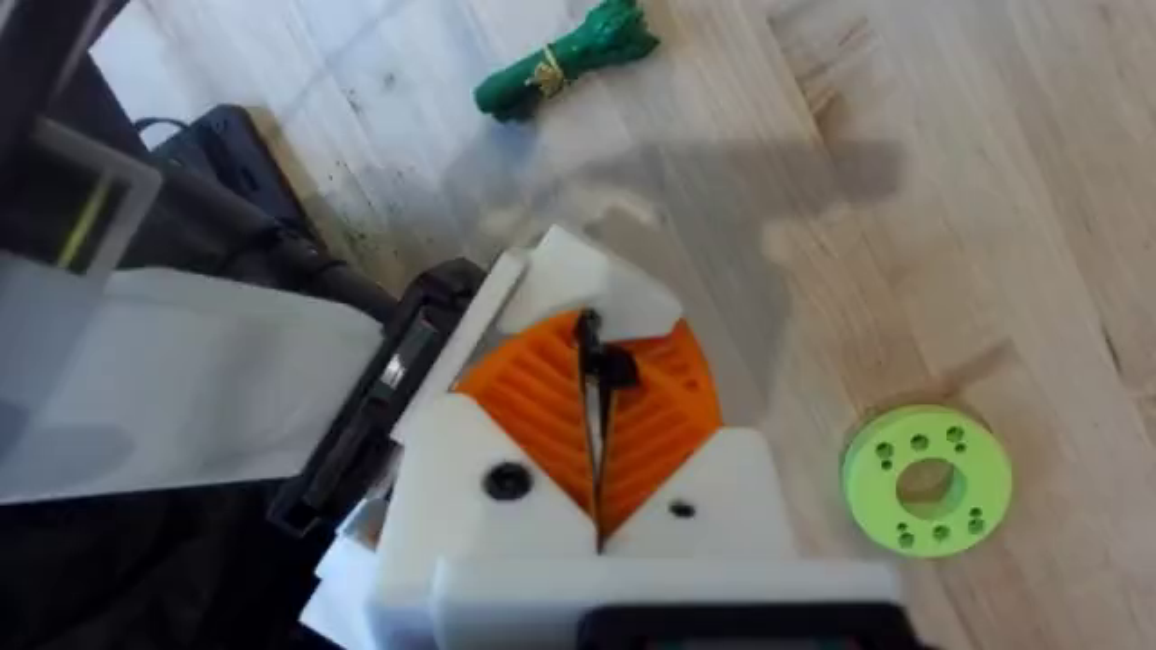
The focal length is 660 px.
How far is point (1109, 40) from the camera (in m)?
0.335
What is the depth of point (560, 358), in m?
0.173
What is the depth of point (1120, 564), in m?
0.387
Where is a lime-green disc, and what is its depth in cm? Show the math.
Location: (929, 529)
Opposite edges: (851, 511), (1003, 450)
Span in pixels = sqrt((1003 - 851)^2 + (511 - 450)^2) = 164 px
True span: about 8.8 cm
Distance from the camera = focal length * true span / span in pixels = 660 * 8.8 / 164 = 35.4 cm
